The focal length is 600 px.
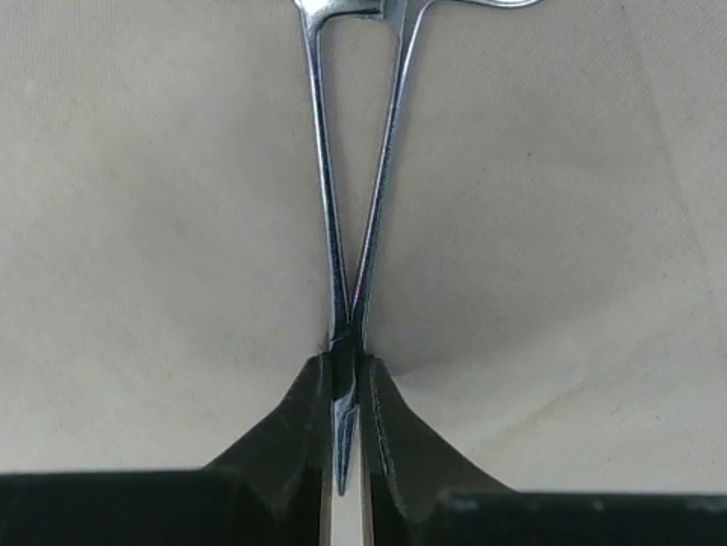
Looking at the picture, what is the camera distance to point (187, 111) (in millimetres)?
121

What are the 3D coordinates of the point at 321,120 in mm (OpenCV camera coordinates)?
(-8, -30, 119)

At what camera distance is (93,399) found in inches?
6.48

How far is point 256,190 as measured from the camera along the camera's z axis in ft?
0.42

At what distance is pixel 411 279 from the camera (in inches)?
5.43

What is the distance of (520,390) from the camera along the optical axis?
153 millimetres

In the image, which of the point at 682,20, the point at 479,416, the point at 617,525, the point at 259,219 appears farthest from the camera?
the point at 479,416

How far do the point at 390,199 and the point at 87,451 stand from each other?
123 mm

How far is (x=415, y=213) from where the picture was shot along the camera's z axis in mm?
129

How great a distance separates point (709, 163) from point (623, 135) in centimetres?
1.9

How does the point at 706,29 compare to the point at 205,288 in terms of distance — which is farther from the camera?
the point at 205,288

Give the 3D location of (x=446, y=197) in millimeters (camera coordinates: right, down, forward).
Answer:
(17, -16, 127)

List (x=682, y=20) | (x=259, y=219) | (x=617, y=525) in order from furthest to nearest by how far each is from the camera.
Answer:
1. (x=259, y=219)
2. (x=682, y=20)
3. (x=617, y=525)

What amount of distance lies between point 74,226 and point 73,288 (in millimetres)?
18

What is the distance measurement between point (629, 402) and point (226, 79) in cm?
12.4

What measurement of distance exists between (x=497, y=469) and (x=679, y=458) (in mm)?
49

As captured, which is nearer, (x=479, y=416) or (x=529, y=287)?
(x=529, y=287)

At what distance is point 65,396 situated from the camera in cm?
16.4

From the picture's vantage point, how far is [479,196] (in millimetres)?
126

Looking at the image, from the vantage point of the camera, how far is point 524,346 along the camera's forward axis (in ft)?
0.48

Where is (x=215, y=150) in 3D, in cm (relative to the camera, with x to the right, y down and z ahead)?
(-3.1, -2.5, 12.5)

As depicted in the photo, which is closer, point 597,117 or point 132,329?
point 597,117

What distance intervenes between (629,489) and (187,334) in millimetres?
132
